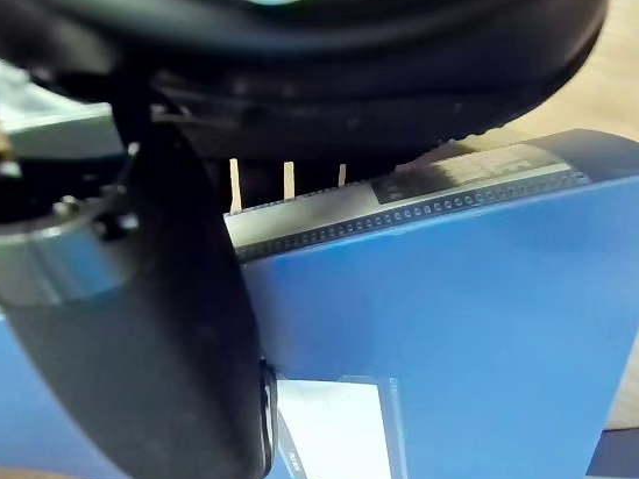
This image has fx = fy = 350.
Depth-wise, how much farther is pixel (37, 465) than pixel (353, 77)?
a. 3 centimetres
b. 4 centimetres
c. 7 centimetres

c. 7 centimetres

Using depth, how far is pixel (353, 77) from the white label at (340, 438)?
a. 11 centimetres
b. 17 centimetres

a. 11 centimetres

what is distance of the white label at (340, 438) to the camera
a. 12 centimetres
b. 24 centimetres

a. 12 centimetres

Checking: how far is pixel (253, 215) from pixel (619, 207)?
a. 4 centimetres
b. 8 centimetres

b. 8 centimetres

What's the camera depth reading for pixel (253, 215)?
a. 1 centimetre
b. 2 centimetres
c. 9 centimetres
d. 4 centimetres

c. 9 centimetres

